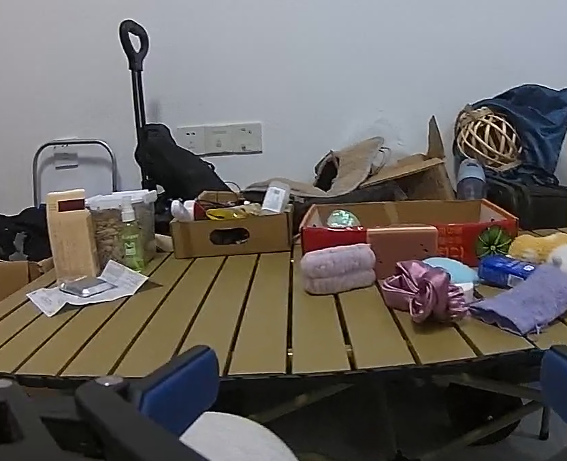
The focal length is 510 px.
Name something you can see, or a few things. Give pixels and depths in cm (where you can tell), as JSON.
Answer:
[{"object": "purple cloth", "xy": [531, 302], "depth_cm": 48.1}, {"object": "red box", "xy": [493, 216]}, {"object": "pink satin scrunchie", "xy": [426, 291], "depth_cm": 50.3}, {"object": "plush toy", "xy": [557, 252], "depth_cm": 58.6}, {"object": "rolled pink towel", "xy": [337, 267], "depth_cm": 63.7}]

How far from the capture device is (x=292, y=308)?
611mm

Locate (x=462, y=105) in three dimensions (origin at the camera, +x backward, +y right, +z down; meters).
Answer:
(-1.420, 0.524, -0.377)

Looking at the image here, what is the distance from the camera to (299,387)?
44.3 centimetres

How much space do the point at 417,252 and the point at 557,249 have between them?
19.2cm

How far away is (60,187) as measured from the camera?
1.49 metres

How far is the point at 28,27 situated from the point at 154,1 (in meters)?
0.44

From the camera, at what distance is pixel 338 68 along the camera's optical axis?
1.42 m

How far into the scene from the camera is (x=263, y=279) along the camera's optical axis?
738 mm

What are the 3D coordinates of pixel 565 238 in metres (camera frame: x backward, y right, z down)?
(-0.613, 0.378, 0.012)

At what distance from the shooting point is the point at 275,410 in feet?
1.77

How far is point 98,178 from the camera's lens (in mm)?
1474

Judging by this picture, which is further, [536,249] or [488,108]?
[488,108]

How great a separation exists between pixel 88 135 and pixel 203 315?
3.479 feet

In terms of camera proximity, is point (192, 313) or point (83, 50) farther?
point (83, 50)

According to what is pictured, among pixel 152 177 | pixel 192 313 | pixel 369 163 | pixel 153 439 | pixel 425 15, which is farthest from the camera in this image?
pixel 425 15

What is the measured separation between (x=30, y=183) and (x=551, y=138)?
1.55 m

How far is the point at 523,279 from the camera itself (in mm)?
573
